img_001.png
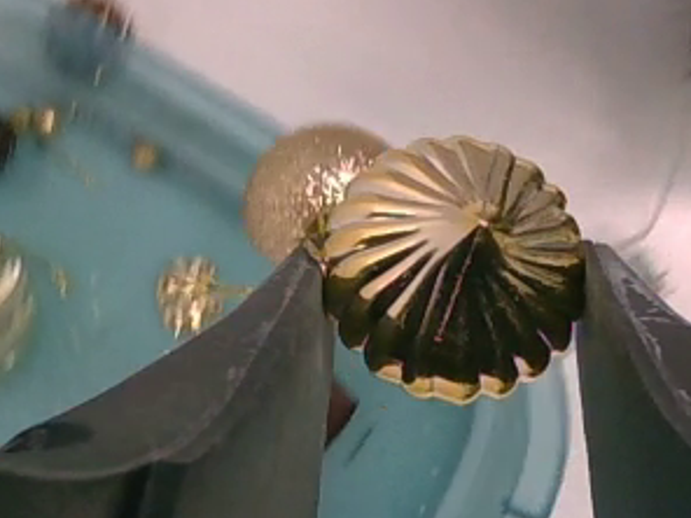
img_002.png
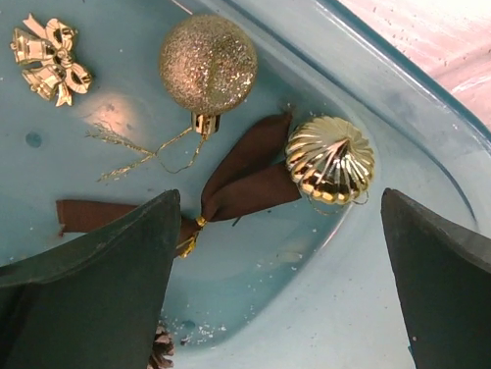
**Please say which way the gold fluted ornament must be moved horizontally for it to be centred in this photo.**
Left

